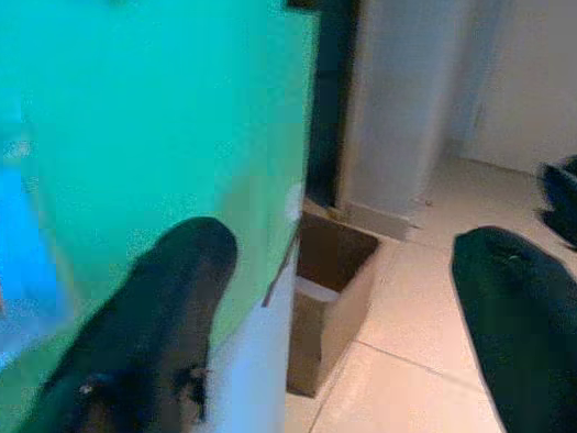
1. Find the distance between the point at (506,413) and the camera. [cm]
7.7
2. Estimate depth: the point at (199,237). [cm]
9.1
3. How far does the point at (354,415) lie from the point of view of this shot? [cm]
93.6
